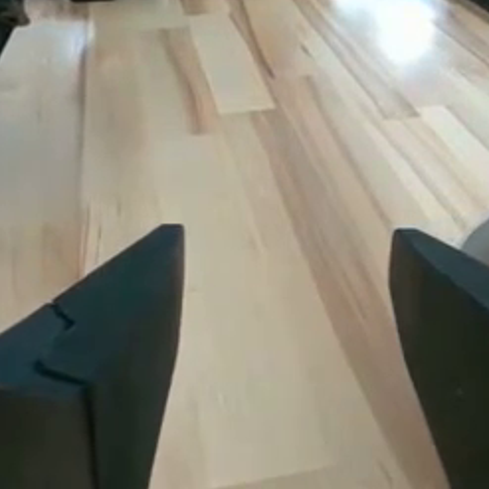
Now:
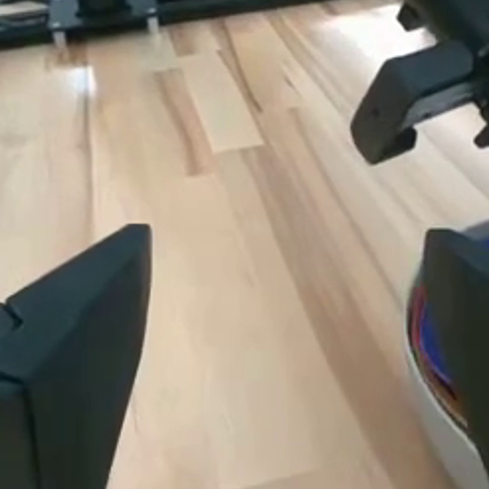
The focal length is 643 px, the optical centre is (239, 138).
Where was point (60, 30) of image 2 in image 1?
out of view
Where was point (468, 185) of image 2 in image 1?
out of view
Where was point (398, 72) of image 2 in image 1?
moved
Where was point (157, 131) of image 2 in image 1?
[159, 87]
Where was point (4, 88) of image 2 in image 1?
out of view
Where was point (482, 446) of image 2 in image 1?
on the gripper
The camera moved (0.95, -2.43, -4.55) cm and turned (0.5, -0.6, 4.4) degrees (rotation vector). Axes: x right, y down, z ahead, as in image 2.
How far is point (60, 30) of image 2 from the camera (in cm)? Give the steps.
In image 1: out of view, so can't triangulate
Estimated depth ~ 73.3 cm
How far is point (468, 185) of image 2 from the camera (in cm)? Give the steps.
In image 1: out of view, so can't triangulate
Estimated depth ~ 44.9 cm
